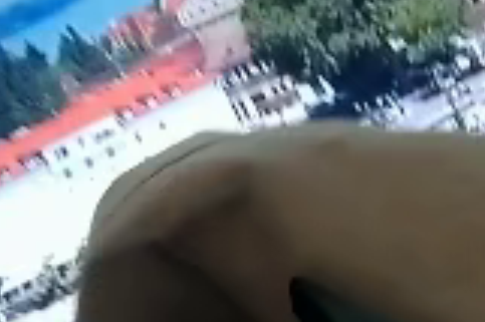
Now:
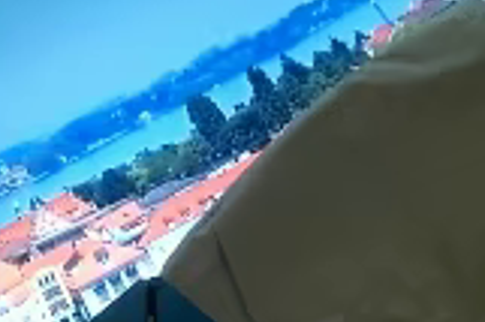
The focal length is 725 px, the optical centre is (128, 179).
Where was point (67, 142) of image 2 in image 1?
out of view
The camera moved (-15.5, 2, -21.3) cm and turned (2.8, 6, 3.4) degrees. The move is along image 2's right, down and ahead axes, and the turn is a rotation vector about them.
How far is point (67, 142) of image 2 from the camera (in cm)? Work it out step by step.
In image 1: out of view, so can't triangulate
Depth: about 57.9 cm
